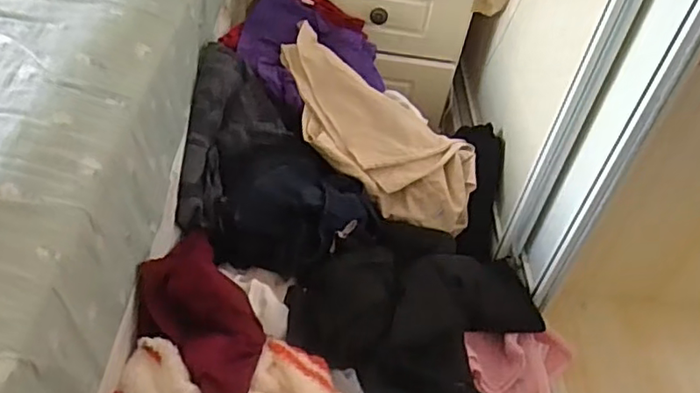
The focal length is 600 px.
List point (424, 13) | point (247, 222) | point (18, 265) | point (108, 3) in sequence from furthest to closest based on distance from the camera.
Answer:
point (424, 13), point (247, 222), point (108, 3), point (18, 265)

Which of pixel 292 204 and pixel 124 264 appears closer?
pixel 124 264

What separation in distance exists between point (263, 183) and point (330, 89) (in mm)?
235

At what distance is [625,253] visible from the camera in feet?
3.268

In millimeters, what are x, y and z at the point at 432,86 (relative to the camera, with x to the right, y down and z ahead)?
(182, -242, 1326)

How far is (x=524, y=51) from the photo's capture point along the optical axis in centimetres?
113.5

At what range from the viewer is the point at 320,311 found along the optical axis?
0.744 m

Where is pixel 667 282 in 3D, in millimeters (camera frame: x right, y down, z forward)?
(541, 147, 1027)

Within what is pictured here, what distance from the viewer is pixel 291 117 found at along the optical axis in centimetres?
101.4

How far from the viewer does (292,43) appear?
111.3 cm

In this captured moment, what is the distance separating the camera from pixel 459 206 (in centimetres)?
104.6

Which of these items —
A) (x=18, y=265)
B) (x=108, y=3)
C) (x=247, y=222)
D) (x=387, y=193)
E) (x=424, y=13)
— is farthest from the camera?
(x=424, y=13)

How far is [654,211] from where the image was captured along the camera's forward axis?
38.02 inches

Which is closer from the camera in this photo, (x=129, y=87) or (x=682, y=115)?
(x=129, y=87)

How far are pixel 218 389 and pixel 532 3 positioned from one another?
89.1cm

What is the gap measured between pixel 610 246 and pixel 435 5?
1.886 ft

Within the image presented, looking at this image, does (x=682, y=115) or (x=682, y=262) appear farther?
(x=682, y=262)

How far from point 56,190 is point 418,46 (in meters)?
0.872

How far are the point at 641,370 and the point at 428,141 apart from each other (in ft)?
1.685

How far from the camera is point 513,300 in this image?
0.912 m

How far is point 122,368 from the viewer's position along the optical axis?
65.9 cm

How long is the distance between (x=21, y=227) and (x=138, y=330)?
220 millimetres

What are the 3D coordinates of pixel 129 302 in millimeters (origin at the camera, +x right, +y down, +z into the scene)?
(-247, 118, 677)
